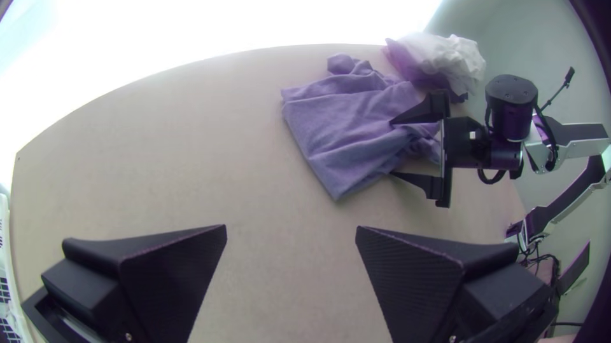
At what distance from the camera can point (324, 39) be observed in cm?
47.9

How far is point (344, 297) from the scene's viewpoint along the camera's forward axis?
219mm

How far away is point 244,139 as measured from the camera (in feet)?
0.94

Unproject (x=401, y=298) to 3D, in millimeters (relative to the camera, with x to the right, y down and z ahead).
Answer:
(41, 45, 64)

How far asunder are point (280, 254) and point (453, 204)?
1.074ft

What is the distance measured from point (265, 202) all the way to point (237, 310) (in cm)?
12.6

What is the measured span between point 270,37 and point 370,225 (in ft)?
1.43

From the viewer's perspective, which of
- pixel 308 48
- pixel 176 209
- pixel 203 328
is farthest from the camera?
pixel 308 48

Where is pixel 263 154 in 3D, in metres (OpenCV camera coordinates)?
(-0.034, -0.027, 0.281)

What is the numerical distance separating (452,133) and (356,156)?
13.6cm

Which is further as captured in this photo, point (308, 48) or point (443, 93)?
point (308, 48)

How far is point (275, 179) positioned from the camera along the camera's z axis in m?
0.27

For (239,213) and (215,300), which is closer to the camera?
(215,300)

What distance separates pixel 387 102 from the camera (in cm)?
34.5

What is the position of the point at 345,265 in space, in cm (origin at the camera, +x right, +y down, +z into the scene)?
(6.6, 10.5, 23.8)

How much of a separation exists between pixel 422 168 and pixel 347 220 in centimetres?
19.0

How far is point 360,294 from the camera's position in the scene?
0.735 ft

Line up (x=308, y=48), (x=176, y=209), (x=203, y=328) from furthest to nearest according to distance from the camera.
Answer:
1. (x=308, y=48)
2. (x=176, y=209)
3. (x=203, y=328)

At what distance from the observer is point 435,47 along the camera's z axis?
37.7 cm

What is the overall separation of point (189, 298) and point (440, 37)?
721 mm

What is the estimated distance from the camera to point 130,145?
0.24m

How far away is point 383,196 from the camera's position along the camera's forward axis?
11.54 inches

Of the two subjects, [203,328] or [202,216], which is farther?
[202,216]
